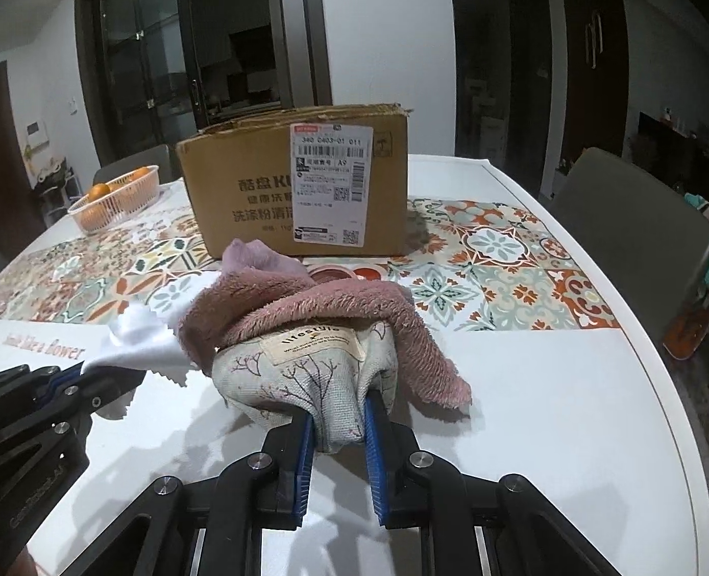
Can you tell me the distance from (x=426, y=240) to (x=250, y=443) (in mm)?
288

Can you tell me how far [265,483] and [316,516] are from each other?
10.1 cm

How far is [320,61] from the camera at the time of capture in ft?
3.93

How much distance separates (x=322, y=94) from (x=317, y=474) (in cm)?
155.3

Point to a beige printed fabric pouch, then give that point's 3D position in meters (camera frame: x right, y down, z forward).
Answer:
(313, 374), at (-0.015, 0.032, 0.113)

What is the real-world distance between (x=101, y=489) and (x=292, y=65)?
5.886 feet

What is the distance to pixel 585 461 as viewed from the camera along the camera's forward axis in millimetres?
142

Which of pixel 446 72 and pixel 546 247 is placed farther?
pixel 446 72

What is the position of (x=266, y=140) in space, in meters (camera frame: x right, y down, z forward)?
(-0.078, -0.138, 0.260)

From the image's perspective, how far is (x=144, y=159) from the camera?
0.76 meters

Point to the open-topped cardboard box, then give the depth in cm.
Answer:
(298,185), 28.9 cm

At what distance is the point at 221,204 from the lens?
304mm

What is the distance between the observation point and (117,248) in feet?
1.43

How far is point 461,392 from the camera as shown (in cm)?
16.2

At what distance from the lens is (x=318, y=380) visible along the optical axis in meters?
0.11

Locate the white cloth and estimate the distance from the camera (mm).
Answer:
(140, 338), 126 mm

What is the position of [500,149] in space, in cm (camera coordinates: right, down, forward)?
(166.1, -159.6, 306.7)

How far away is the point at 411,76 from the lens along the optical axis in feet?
3.96

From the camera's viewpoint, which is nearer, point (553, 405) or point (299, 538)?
point (299, 538)

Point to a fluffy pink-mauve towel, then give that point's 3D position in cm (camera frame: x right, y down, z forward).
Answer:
(313,297), at (-1.8, 0.4, 13.6)

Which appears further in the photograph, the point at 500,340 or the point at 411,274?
the point at 411,274
